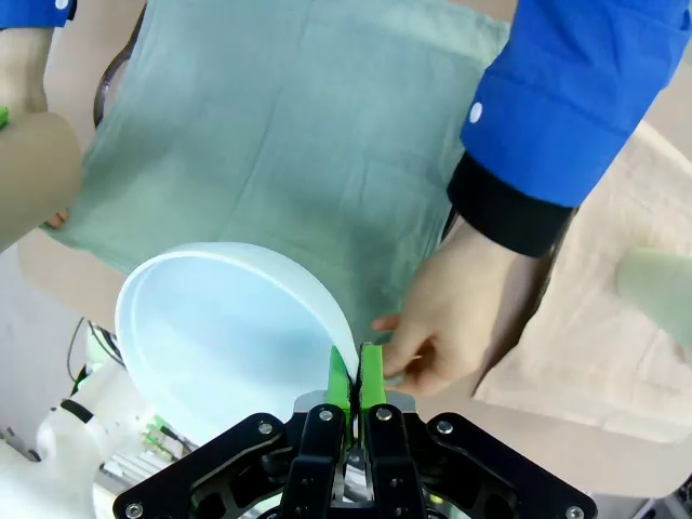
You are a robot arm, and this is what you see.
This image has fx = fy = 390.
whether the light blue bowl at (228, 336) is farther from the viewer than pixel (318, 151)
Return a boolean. false
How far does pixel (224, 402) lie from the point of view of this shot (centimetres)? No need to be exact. 18 cm
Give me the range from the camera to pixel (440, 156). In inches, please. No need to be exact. 14 in
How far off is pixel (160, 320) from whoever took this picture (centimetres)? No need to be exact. 16 cm
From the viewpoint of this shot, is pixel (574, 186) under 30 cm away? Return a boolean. true
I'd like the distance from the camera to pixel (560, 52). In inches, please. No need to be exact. 6 in
